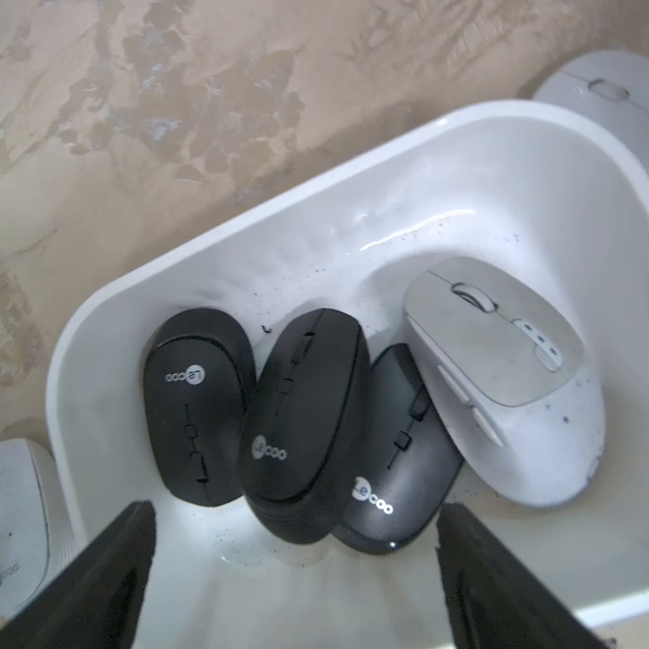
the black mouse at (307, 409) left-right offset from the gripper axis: right by 0.003m
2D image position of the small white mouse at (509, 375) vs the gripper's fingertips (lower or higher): higher
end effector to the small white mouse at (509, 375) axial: 0.051m
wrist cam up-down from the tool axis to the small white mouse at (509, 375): up by 0.007m
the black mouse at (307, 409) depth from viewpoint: 0.155m
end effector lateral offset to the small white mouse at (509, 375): right by 0.079m
